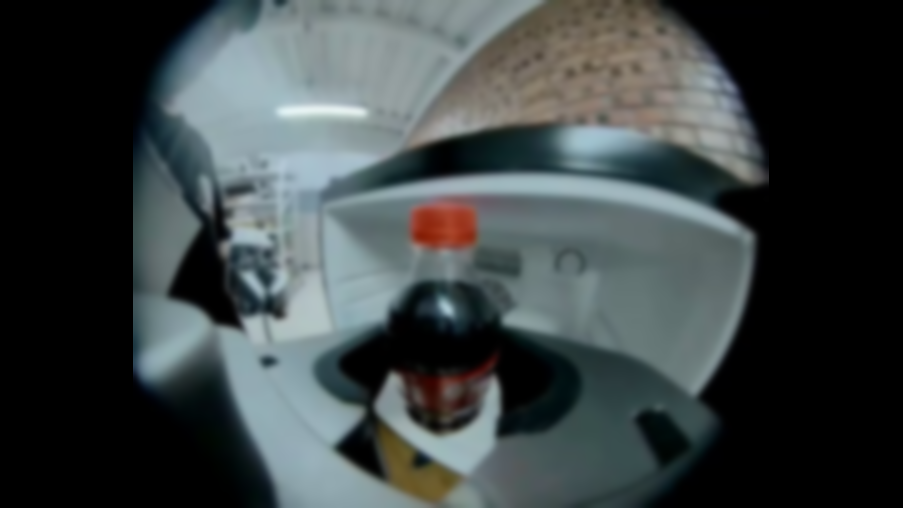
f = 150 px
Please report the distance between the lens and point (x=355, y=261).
25.4 cm
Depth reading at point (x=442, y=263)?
6.8 cm
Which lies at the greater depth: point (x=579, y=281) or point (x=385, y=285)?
point (x=385, y=285)
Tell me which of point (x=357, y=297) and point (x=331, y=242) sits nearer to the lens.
point (x=331, y=242)
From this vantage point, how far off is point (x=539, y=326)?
25.0 cm
